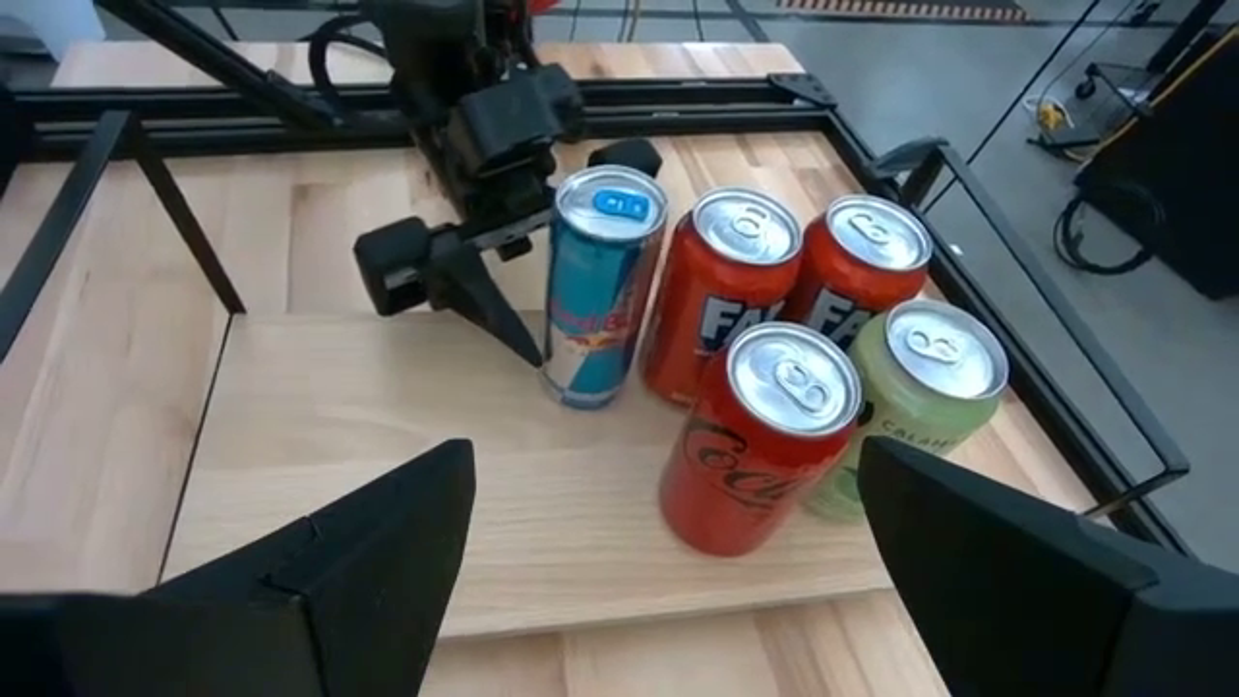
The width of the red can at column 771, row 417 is 0.059 meters.
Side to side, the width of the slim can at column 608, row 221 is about 0.048 meters.
